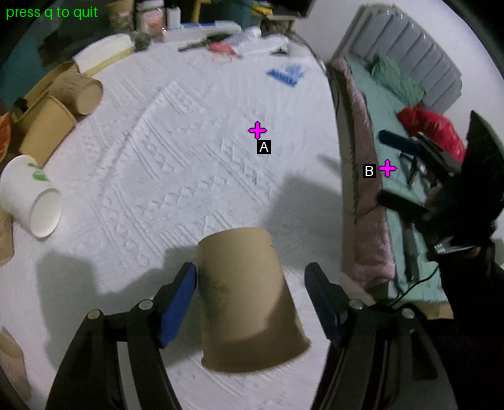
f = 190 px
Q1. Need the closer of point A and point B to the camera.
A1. point A

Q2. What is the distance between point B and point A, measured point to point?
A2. 75.4 centimeters

